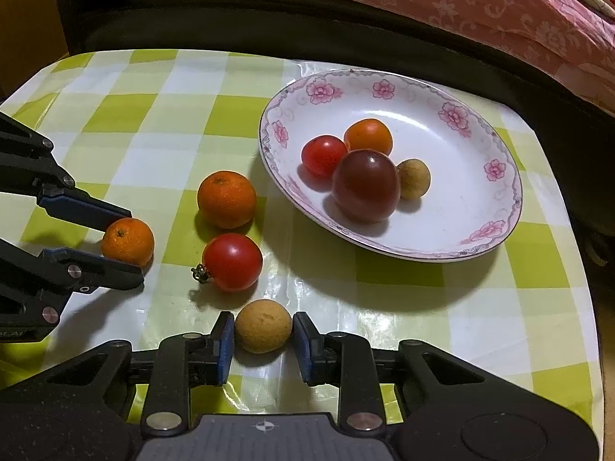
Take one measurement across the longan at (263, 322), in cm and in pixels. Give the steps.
Real size ~ 2.5 cm
Edge pixels: (263, 298), (263, 354)
Apparent size = 354 - 298 = 56 px
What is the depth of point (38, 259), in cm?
11.9
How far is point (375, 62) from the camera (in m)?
0.30
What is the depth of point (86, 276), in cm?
14.3
